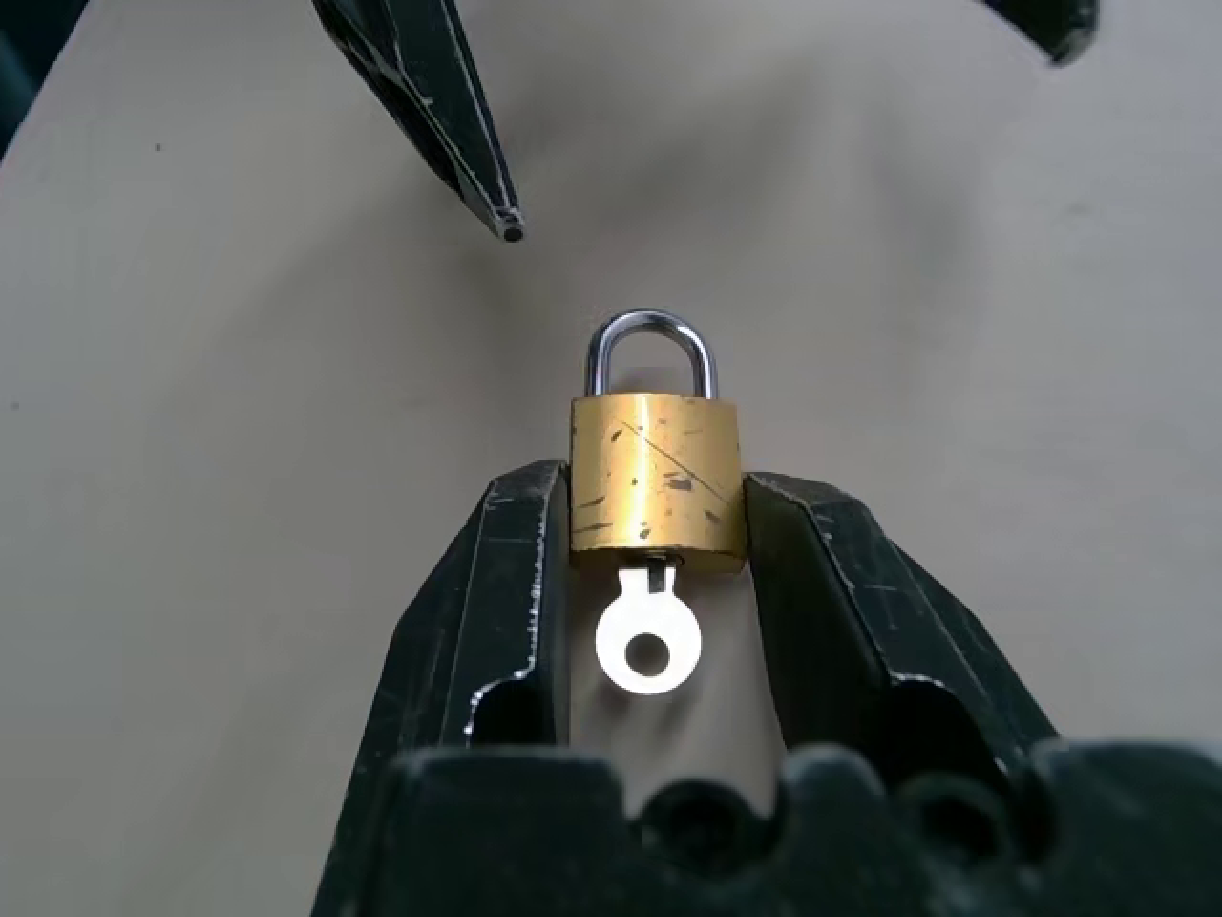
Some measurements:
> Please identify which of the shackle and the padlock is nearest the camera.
padlock
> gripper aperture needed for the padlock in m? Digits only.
0.023
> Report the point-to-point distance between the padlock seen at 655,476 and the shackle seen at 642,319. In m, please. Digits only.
0.033
